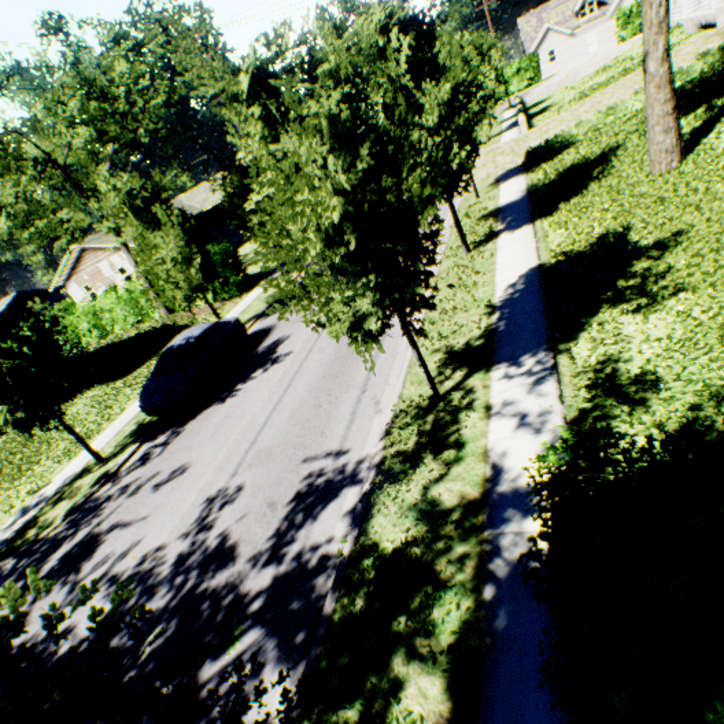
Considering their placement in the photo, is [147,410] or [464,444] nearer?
[464,444]

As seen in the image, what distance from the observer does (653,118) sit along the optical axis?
38.8ft

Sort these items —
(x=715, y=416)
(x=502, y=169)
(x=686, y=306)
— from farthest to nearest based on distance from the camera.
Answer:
(x=502, y=169) > (x=686, y=306) > (x=715, y=416)

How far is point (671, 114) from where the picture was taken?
38.0ft

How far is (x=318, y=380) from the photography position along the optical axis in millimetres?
11854

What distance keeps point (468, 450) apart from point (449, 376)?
7.71 feet

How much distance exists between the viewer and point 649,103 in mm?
11734

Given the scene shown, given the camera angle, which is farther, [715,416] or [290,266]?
[290,266]

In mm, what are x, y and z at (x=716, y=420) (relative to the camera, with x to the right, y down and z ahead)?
(4369, 722, 5228)

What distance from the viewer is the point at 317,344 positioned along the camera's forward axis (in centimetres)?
1417

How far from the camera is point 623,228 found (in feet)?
35.6

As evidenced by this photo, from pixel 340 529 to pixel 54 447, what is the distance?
15.4m

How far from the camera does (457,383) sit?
8.61m

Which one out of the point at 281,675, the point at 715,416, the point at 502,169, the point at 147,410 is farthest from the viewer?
the point at 502,169

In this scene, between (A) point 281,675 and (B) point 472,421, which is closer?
(A) point 281,675

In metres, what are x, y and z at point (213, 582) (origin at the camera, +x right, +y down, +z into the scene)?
(-2.44, 3.63, 7.09)

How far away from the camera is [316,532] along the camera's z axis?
23.0ft

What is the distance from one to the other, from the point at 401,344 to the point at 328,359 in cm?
238

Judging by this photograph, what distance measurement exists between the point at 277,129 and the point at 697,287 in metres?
7.37

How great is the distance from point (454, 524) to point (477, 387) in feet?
10.2

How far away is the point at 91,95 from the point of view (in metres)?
19.0

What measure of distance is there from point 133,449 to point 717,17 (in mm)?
35988

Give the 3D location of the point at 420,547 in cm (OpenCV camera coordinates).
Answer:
(78, 248, 568)
